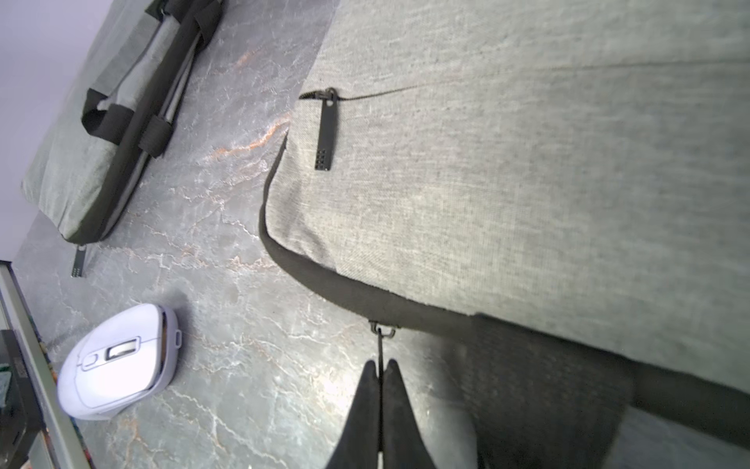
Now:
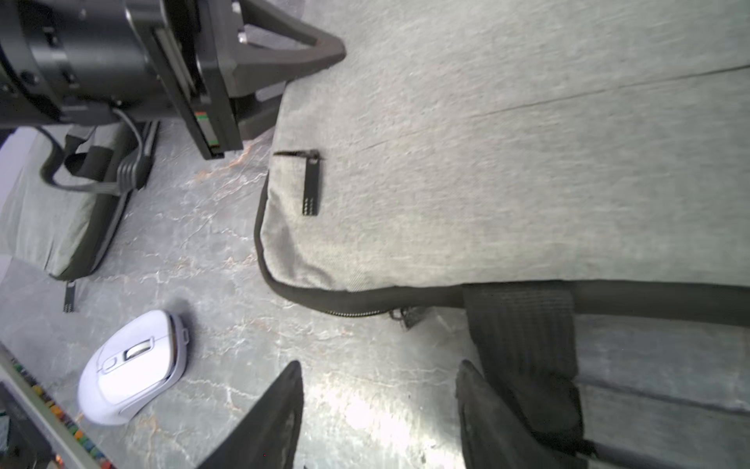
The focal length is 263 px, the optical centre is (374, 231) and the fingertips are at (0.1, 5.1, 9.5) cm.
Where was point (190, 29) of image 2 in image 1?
out of view
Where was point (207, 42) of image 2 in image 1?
out of view
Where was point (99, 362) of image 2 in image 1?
[80, 355]
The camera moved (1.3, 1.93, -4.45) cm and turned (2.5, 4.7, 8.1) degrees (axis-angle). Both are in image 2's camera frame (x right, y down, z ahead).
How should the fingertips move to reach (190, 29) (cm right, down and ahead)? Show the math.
Same point in image 1: out of view, so can't triangulate
Estimated depth ~ 12.9 cm
Right of the camera ~ -9.1 cm
Down from the camera ~ -9.3 cm
From the fingertips = (right, down, depth) - fingertips = (-9.1, -9.3, 12.9) - (0.1, 5.1, 9.5) = (-9.2, -14.4, 3.4) cm
If I closed now, would that point be between the fingertips? no
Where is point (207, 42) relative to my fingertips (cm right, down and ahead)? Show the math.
Same point in image 1: out of view, so can't triangulate
Estimated depth ~ 13.1 cm
Right of the camera ~ -8.3 cm
Down from the camera ~ -8.8 cm
From the fingertips = (right, down, depth) - fingertips = (-8.3, -8.8, 13.1) - (0.1, 5.1, 9.5) = (-8.4, -13.9, 3.6) cm
If I closed now, would that point be between the fingertips? no
